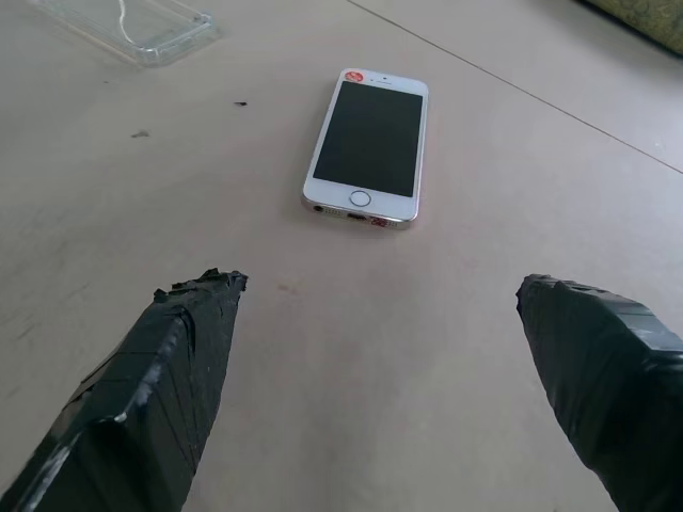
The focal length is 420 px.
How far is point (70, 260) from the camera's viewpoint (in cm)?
16.6

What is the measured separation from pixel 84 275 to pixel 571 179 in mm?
235

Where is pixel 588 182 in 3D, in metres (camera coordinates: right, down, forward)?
(0.134, -0.039, 0.221)

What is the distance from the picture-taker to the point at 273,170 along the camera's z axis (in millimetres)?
207

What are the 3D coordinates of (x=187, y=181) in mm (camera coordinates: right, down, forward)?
(-70, -35, 197)

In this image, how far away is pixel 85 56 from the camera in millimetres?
250

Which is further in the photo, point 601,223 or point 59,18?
point 59,18

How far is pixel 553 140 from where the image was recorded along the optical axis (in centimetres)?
23.9

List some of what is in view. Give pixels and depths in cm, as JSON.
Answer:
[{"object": "white smartphone", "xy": [369, 146], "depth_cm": 21.5}]

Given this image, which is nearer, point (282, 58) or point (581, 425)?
point (581, 425)

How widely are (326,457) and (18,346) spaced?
0.112m

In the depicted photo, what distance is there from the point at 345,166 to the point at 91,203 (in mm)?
116

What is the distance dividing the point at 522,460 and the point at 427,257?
0.084 metres

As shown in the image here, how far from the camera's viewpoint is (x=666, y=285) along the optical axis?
185 mm

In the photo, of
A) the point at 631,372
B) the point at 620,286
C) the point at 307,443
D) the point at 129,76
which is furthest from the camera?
the point at 129,76

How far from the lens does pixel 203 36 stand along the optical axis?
272 mm

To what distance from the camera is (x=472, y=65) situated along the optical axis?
278mm

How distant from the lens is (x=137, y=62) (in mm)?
250
